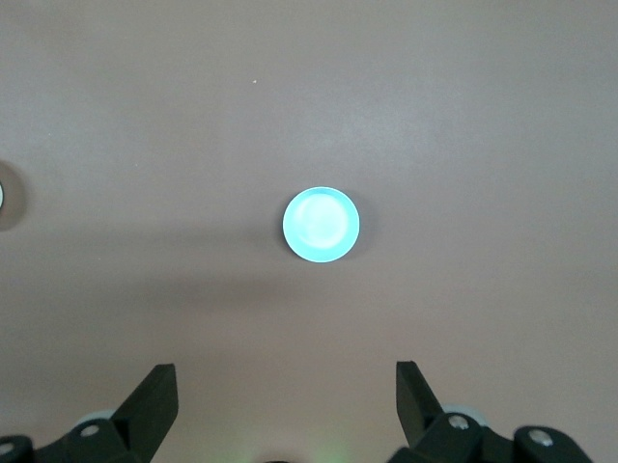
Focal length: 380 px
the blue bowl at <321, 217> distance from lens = 60 cm
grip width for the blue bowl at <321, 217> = 12 cm
